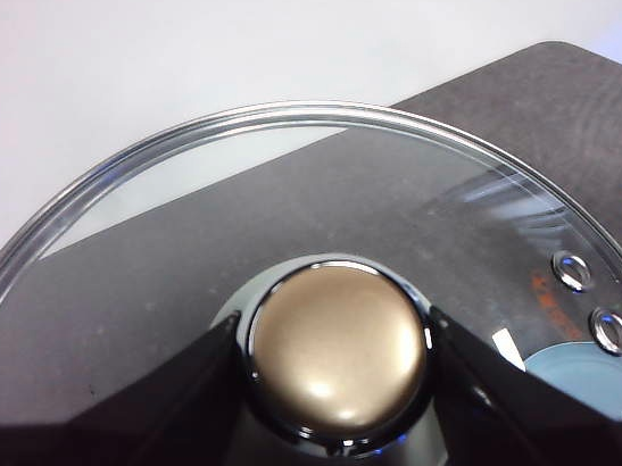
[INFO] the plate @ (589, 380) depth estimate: 52.8 cm
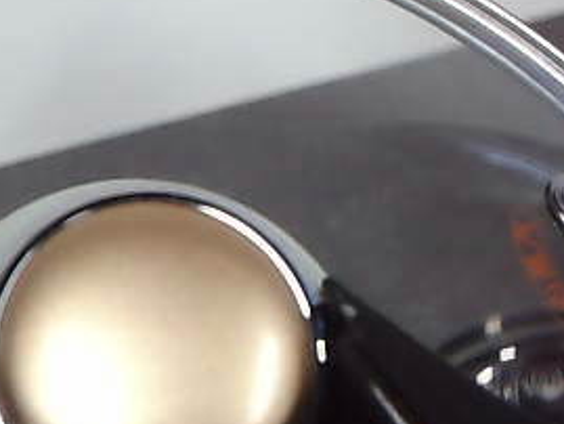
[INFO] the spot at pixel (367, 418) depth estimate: 10.7 cm
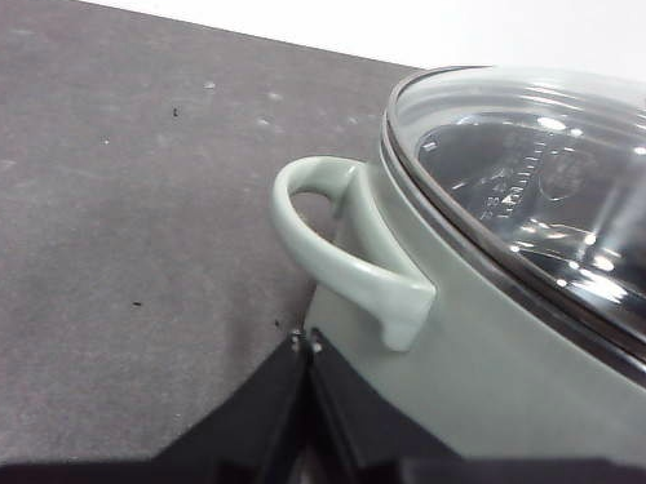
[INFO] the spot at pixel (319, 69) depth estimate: 68.9 cm
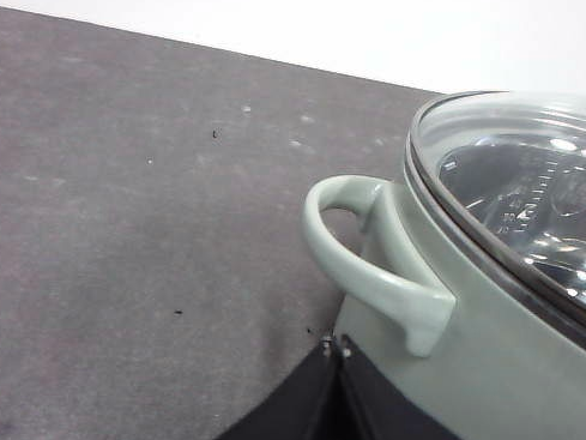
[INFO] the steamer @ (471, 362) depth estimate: 15.2 cm
